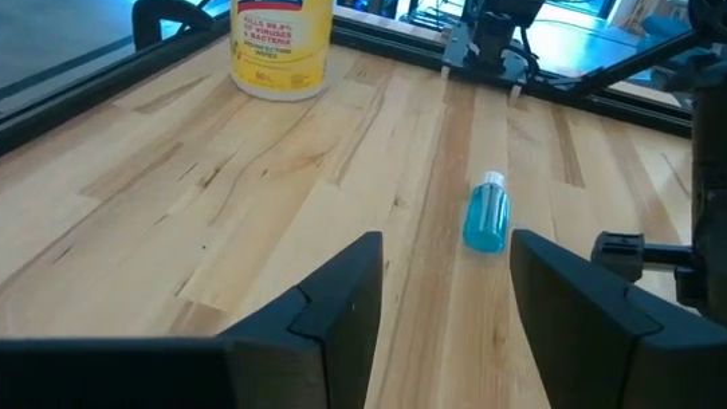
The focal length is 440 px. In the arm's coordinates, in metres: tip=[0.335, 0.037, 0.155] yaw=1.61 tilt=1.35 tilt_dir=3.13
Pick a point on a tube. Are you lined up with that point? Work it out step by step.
Tube: pixel (487, 211)
Where the gripper would land, going straight down: below the image
Gap right in the image ≈ 0.082 m
Gap up in the image ≈ 0.212 m
Image right, in the arm's axes = (cos(yaw), sin(yaw)) = (cos(1.61), sin(1.61)) = (-0.039, 0.999)
Image up, in the arm's axes = (-sin(yaw), cos(yaw)) = (-0.999, -0.039)
Move = gap right × image right + gap up × image up = 0.082 × (-0.039, 0.999) + 0.212 × (-0.999, -0.039) = (-0.215, 0.074) m
Target = tip + move = (0.335, 0.037) + (-0.215, 0.074) = (0.120, 0.111) m
Distance to move = √((-0.215)² + 0.074²) = 0.227 m
Lined up (within 0.02 m)? 0.227 ≥ 0.02, so no
